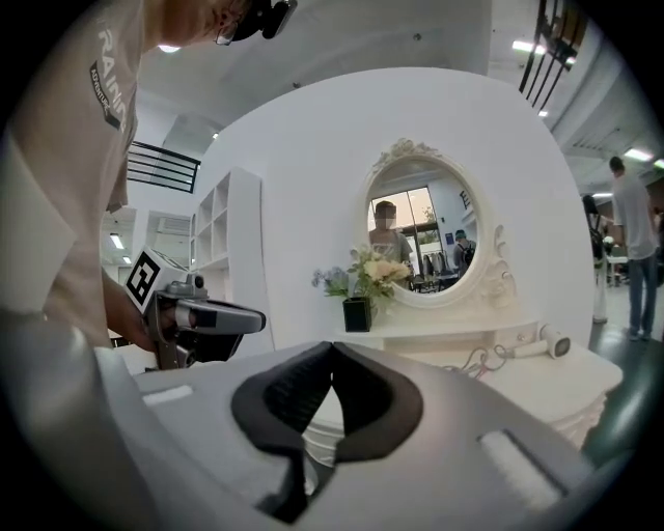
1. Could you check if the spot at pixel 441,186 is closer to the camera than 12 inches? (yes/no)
no
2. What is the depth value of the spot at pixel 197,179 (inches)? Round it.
88 inches
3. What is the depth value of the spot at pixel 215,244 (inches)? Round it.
40 inches
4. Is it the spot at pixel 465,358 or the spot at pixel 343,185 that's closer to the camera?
the spot at pixel 465,358
